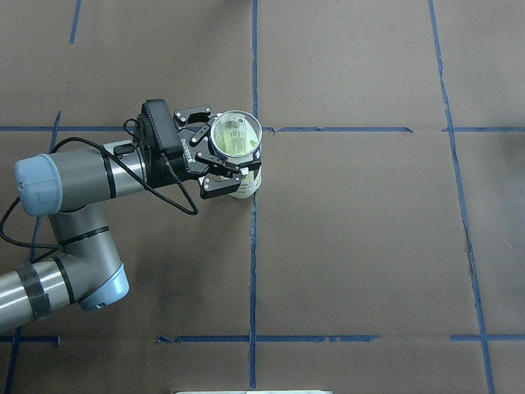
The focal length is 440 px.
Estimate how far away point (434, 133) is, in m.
0.897
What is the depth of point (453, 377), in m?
0.737
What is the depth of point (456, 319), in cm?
76.8
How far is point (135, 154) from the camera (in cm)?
59.1
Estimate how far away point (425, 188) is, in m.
0.858
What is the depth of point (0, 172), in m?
0.858
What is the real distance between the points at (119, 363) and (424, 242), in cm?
57.6
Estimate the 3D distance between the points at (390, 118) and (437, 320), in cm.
39.9
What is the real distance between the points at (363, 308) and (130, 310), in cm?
40.8
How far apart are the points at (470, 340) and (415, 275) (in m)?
0.135
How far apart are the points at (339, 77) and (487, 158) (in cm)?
34.0
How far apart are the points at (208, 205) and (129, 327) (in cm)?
25.4
